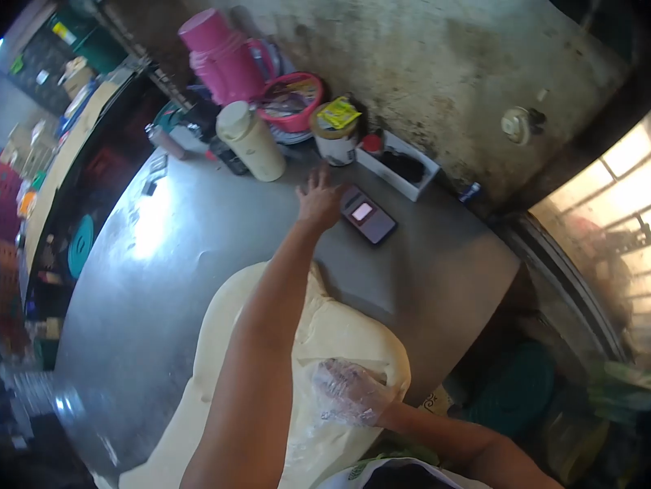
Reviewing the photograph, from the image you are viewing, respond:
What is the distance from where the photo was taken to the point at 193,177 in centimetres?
67.7

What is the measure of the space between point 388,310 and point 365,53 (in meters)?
0.521

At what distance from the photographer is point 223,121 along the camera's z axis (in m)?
0.425

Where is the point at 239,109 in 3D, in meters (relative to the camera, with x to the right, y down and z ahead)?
(-0.166, -0.263, 0.415)

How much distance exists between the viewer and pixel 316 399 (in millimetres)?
441

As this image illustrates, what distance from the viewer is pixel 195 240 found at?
2.046 ft

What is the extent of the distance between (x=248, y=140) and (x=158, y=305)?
1.727 feet

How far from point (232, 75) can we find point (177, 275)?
54.0 centimetres

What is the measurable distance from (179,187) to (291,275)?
0.564 meters

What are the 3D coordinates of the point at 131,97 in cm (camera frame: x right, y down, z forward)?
(-143.1, -109.3, 118.3)

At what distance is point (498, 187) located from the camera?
41.6 cm

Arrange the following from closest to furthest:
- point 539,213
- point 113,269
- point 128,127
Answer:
point 539,213
point 113,269
point 128,127

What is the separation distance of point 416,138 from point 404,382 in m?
0.524

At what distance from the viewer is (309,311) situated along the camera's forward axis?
51.5 centimetres

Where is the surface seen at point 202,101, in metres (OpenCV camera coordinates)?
(-0.431, -0.504, 0.699)

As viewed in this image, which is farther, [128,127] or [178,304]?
[128,127]

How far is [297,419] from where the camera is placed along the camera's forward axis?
1.517 ft

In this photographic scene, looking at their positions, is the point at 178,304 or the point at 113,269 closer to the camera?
the point at 178,304

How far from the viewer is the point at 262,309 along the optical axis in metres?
0.299

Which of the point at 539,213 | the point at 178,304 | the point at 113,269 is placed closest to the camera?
the point at 539,213

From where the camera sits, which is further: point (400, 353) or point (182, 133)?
point (182, 133)

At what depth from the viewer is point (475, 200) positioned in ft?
1.668

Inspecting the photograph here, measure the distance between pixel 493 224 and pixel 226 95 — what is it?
0.729 meters
